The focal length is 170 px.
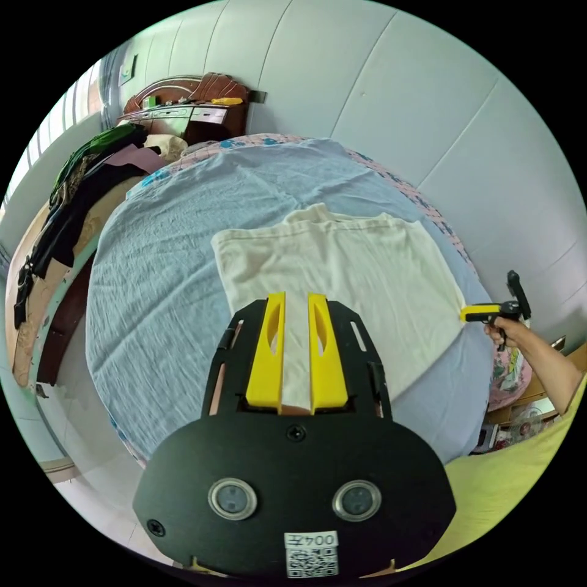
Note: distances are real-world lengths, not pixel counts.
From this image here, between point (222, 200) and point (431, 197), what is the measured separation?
128.8 centimetres

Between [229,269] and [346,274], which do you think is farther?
[346,274]

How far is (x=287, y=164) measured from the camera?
0.500 meters

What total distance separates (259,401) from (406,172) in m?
1.379

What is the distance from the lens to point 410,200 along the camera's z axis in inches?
27.84

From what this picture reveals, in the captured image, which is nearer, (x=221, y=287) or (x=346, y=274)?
(x=221, y=287)

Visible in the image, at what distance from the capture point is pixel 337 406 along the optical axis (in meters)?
0.061

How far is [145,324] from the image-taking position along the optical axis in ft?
0.733

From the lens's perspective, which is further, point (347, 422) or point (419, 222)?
point (419, 222)

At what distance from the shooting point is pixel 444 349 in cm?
36.7

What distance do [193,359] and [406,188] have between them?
1.250m

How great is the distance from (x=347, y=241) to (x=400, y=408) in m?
0.385

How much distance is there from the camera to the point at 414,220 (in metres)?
0.602

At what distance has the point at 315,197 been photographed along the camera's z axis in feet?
1.466

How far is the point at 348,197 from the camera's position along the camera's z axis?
1.650 ft

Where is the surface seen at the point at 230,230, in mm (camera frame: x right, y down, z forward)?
(-122, -129, 296)

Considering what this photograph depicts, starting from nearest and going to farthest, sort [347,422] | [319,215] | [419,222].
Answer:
1. [347,422]
2. [319,215]
3. [419,222]

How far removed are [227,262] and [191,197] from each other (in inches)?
9.80

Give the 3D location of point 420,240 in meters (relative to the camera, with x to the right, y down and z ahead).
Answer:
(0.480, -0.226, 0.535)

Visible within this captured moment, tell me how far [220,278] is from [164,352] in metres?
0.158

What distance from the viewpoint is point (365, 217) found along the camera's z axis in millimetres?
485

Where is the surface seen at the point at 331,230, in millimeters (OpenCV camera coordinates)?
(82, -157, 367)

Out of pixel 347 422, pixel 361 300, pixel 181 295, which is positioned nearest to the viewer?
pixel 347 422
